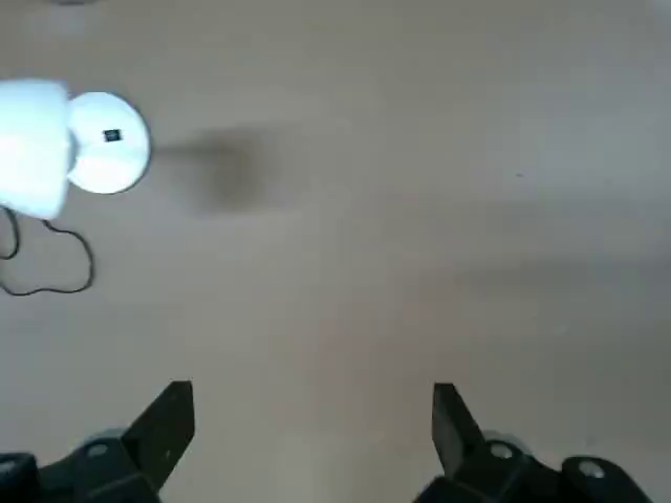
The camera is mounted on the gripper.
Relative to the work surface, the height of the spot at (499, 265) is 0.0 inches.
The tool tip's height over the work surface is 16.5 inches.
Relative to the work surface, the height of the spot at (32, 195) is 10.9 inches.
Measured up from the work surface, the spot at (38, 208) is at 10.6 inches.
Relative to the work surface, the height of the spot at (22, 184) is 11.1 inches.
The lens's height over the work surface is 22.2 inches.
